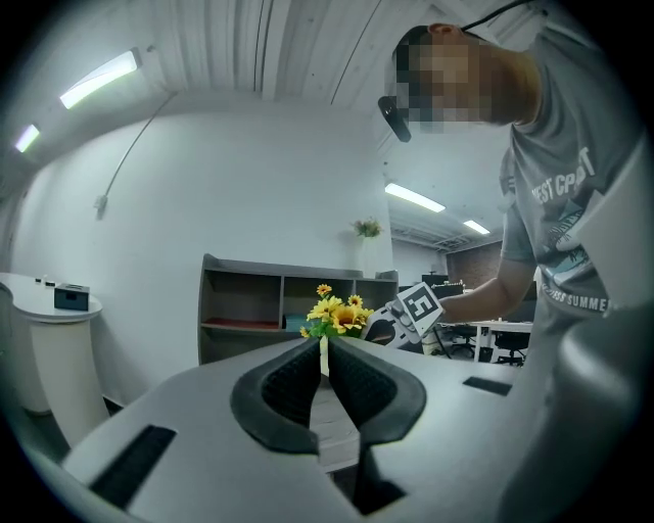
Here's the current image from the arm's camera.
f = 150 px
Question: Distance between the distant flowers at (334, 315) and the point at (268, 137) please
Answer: It comes to 91.0 cm.

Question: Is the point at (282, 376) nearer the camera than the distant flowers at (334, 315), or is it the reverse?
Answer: The closer one is the point at (282, 376).

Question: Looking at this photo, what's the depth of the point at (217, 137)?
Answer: Roughly 56.7 cm.

